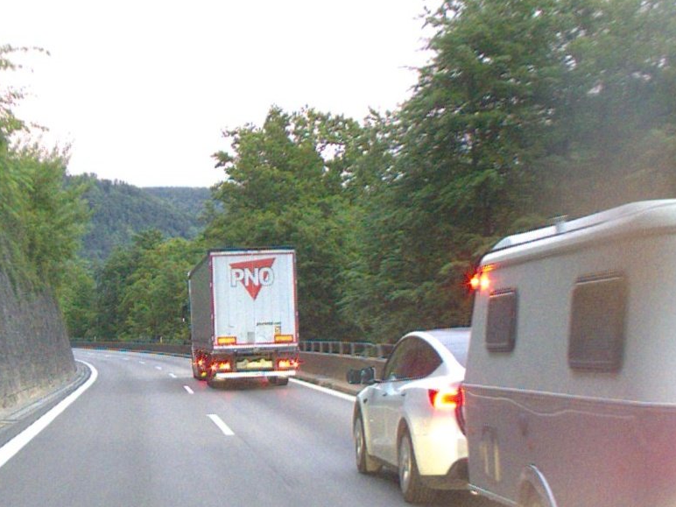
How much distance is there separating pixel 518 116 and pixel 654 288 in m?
57.0

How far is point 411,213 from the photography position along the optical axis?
2559 inches

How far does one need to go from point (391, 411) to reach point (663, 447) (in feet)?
25.2

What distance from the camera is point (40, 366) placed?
45593mm

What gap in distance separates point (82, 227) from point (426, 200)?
15.8 m

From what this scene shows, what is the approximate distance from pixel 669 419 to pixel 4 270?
38.0 m

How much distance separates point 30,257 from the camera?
53891 mm

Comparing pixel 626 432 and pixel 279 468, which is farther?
pixel 279 468

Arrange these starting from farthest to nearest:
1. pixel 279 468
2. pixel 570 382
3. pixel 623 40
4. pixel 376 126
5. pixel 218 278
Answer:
pixel 376 126
pixel 623 40
pixel 218 278
pixel 279 468
pixel 570 382

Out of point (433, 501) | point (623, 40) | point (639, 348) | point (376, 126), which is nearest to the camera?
point (639, 348)

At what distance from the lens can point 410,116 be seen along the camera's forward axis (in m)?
68.4

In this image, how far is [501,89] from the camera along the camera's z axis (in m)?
64.0

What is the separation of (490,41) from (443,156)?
538 centimetres

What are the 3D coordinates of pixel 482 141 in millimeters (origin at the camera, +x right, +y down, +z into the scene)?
(6308, -4686, 64032)

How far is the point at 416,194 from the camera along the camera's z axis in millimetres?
64705

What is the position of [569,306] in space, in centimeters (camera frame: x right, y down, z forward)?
(134, 30, 842)

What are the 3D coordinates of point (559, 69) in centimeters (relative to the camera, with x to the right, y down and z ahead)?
(972, -774, 6473)

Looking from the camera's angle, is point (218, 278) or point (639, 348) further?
point (218, 278)

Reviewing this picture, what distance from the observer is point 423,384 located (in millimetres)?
13526

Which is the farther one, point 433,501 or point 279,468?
point 279,468

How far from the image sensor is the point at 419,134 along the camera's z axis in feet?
228

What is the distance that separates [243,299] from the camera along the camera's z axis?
40586mm

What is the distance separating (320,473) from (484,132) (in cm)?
4881
